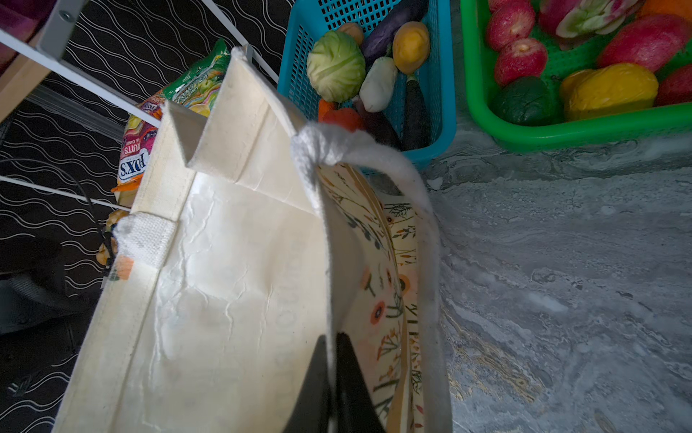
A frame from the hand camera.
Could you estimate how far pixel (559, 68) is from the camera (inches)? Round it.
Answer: 12 in
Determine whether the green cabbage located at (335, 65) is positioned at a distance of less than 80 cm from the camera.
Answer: yes
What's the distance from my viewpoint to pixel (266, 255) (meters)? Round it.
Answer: 0.21 m
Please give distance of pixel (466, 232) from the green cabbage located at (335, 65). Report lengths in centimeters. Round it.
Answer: 30 cm
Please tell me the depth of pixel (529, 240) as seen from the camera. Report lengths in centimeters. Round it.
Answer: 28 cm
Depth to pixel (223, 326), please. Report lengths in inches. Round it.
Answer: 8 in
